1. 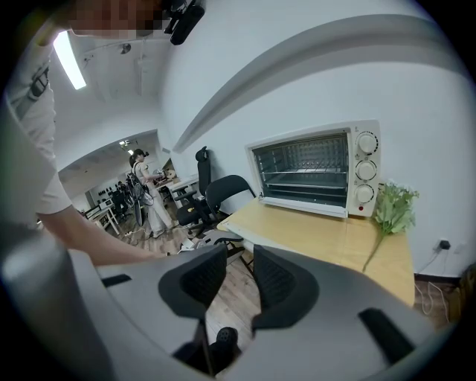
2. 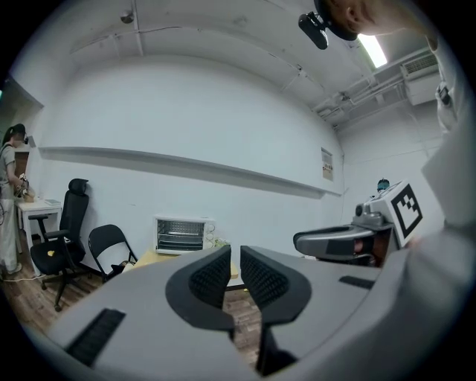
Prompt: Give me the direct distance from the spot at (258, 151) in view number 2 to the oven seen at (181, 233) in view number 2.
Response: Roughly 1.15 meters

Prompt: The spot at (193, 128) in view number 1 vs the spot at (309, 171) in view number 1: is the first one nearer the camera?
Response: Nope

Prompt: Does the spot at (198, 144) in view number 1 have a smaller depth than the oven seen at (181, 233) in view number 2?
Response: Nope

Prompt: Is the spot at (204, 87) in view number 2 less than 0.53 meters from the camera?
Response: Nope

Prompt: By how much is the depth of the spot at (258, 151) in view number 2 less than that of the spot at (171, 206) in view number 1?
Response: 2.09 meters

